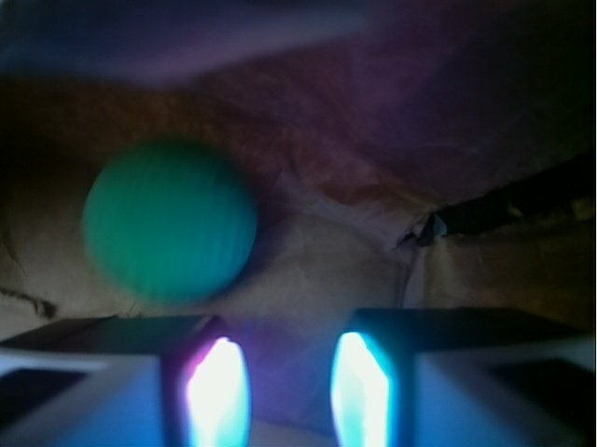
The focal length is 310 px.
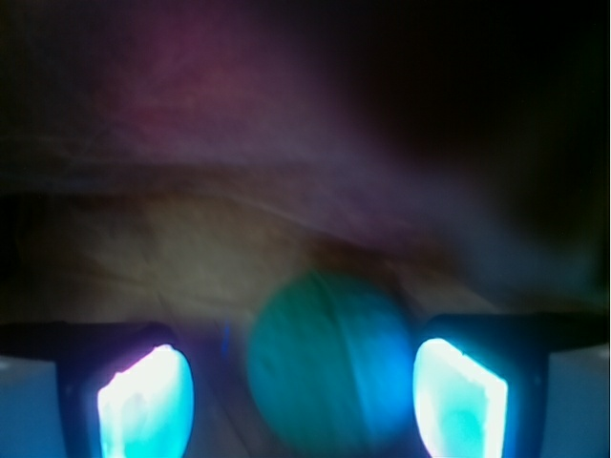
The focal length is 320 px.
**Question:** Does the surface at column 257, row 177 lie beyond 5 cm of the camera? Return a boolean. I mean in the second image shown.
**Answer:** True

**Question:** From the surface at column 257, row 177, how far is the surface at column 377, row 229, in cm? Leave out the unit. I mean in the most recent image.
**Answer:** 3.8

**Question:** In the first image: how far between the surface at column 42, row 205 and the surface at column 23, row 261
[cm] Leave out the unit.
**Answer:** 1.8

